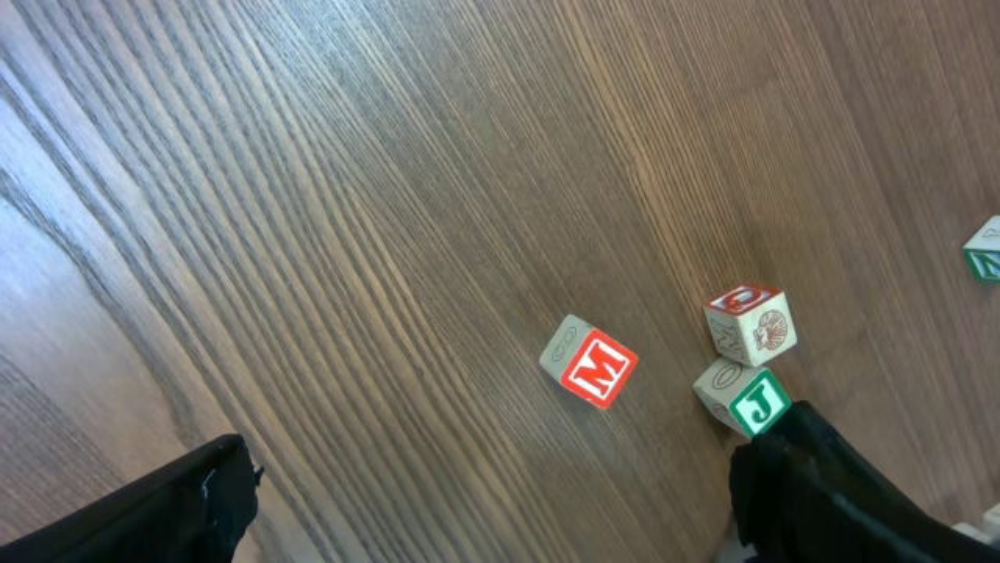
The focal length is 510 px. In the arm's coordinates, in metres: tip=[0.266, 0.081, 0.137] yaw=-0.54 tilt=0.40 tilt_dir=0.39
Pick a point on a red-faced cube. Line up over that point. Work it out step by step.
Red-faced cube: pixel (588, 362)
Spot straight below the gripper: (422, 309)
Gap right in the image ≈ 0.072 m
Gap up in the image ≈ -0.022 m
Image right, in the arm's axes = (cos(yaw), sin(yaw)) = (cos(-0.54), sin(-0.54)) = (0.858, -0.514)
Image up, in the arm's axes = (-sin(yaw), cos(yaw)) = (0.514, 0.858)
Move = gap right · image right + gap up · image up = 0.072 · (0.858, -0.514) + (-0.022) · (0.514, 0.858) = (0.050, -0.056) m
New position = tip + move = (0.266, 0.081) + (0.050, -0.056) = (0.316, 0.025) m
Length of the move = √(0.050² + (-0.056)²) = 0.075 m
Lined up already (within 0.02 m)? 0.075 ≥ 0.02, so no
